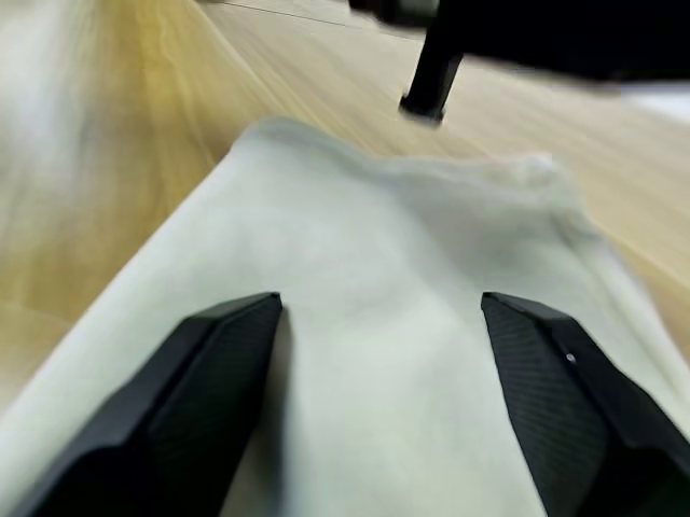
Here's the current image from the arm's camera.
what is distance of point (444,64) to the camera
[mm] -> About 116 millimetres
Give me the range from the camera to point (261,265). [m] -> About 0.116 metres
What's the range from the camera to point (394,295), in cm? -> About 11.4 centimetres
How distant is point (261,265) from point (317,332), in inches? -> About 1.3 inches
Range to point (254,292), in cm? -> About 10.3 centimetres
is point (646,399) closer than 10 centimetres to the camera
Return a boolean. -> True
